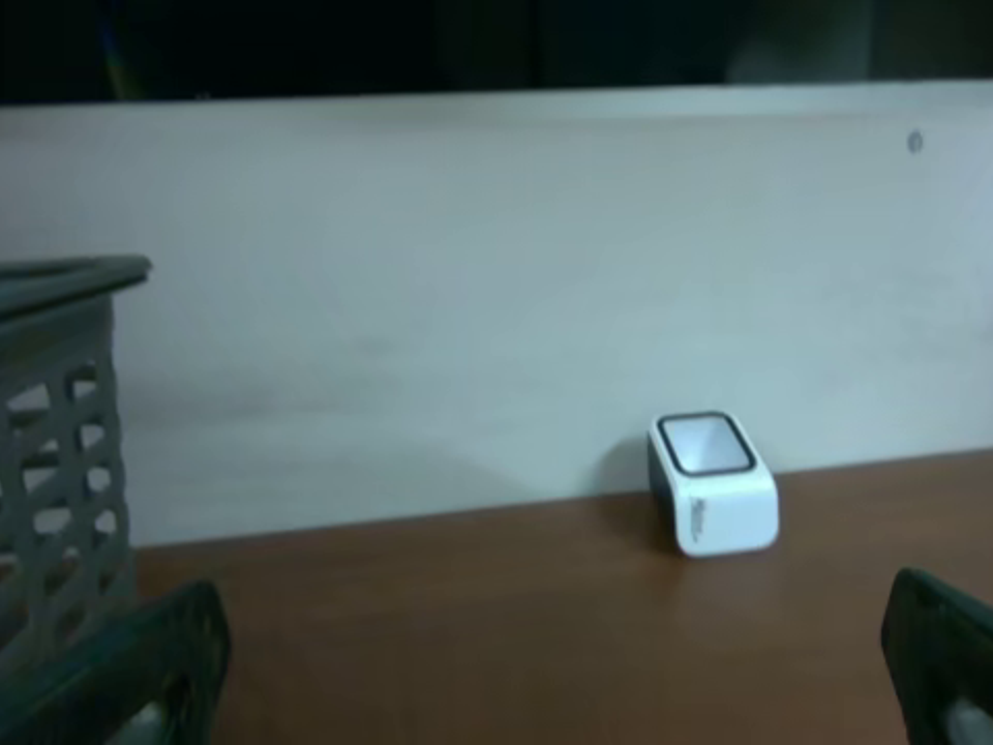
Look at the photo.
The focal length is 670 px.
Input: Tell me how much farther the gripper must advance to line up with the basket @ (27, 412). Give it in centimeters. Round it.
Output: About 15 cm.
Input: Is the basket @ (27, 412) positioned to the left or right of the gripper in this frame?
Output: Left, that's it.
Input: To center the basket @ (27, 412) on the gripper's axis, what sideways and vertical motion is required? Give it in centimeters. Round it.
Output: Move 20 cm left and 5 cm down.
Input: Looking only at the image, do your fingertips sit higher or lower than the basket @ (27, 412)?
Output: The fingertips are lower in the image.
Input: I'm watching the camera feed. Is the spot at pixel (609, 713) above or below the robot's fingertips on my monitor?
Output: In the photo, the spot at pixel (609, 713) is below the robot's fingertips.
